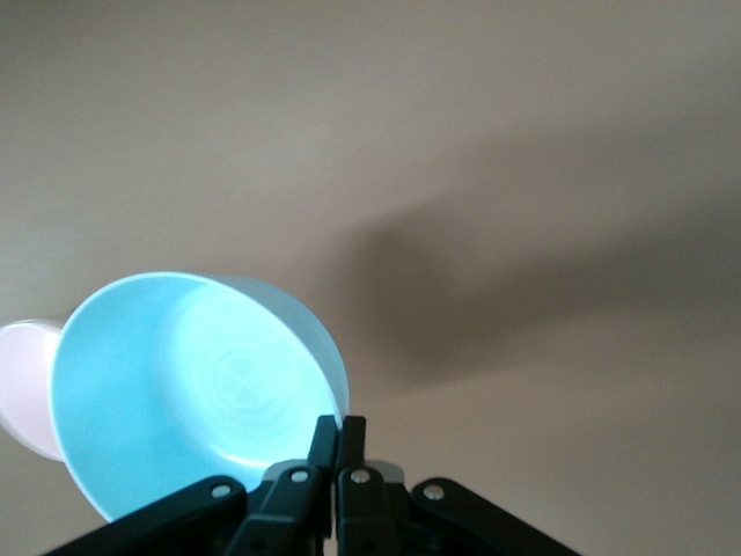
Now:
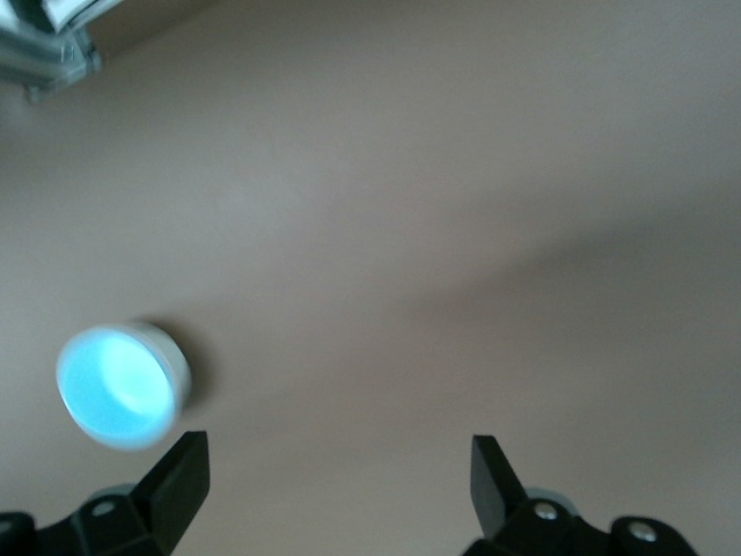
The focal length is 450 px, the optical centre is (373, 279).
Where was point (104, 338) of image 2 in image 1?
[34, 324]
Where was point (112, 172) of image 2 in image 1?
[40, 81]
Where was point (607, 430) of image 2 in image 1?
out of view
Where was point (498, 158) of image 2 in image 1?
[661, 79]
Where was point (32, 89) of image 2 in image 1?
out of view
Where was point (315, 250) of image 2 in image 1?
[331, 221]
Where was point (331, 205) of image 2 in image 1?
[360, 150]
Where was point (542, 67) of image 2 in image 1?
out of view
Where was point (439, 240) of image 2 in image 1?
[532, 219]
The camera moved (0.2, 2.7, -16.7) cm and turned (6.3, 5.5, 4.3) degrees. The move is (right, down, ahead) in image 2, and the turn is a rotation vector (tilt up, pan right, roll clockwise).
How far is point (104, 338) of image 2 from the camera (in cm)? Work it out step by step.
In image 1: (34, 324)
Lens distortion: small
Corrected for the turn = (34, 324) rotated by (-6.3, -5.5, -4.3) degrees = (-41, 411)
Parallax in x = -41 - 104 = -145 px
Pixels from centre = -41 - 373 = -414 px
Depth = (focal length × move right - pixels from centre × move ahead) / parallax = (450 × 0.2 - (-414) × (-16.7)) / (-145) = (90 - 6913.8) / (-145) = -6823.8 / (-145) = 47.1 cm
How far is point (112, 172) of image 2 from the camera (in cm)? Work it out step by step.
In image 1: (40, 81)
Lens distortion: small
Corrected for the turn = (40, 81) rotated by (-6.3, -5.5, -4.3) degrees = (-30, 152)
Parallax in x = -30 - 112 = -142 px
Pixels from centre = -30 - 373 = -403 px
Depth = (focal length × move right - pixels from centre × move ahead) / parallax = (450 × 0.2 - (-403) × (-16.7)) / (-142) = (90 - 6730.1) / (-142) = -6640.1 / (-142) = 46.8 cm
